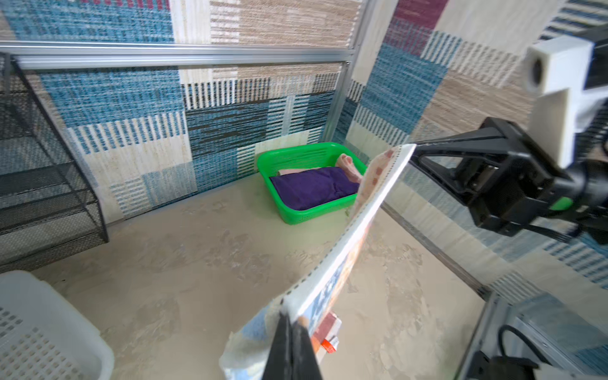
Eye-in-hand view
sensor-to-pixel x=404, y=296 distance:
56.6 centimetres
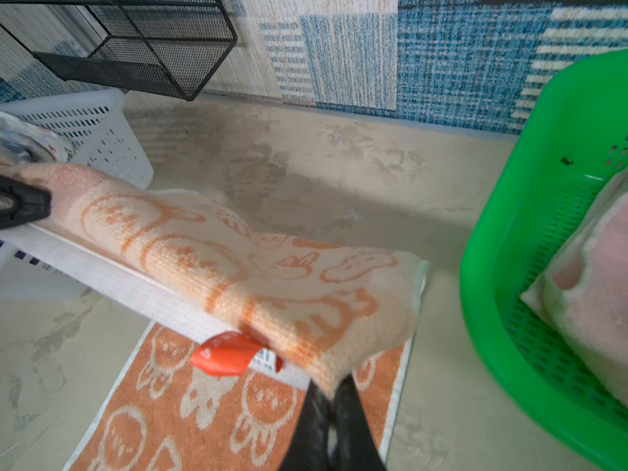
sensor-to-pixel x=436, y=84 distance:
31.7 centimetres
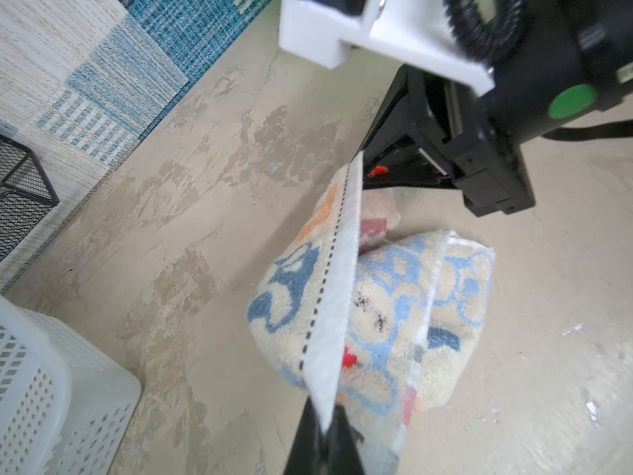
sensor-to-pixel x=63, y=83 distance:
37.6 centimetres
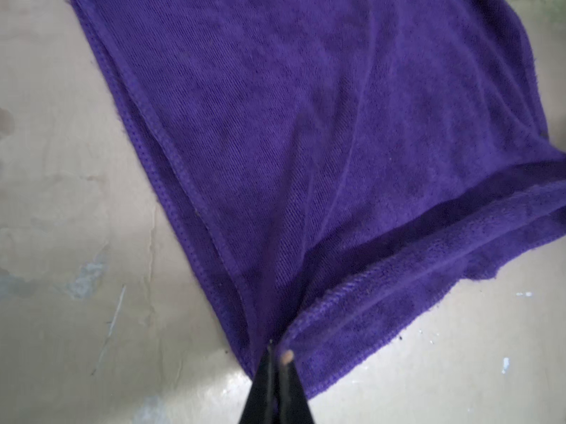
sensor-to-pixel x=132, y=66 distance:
12.4 centimetres
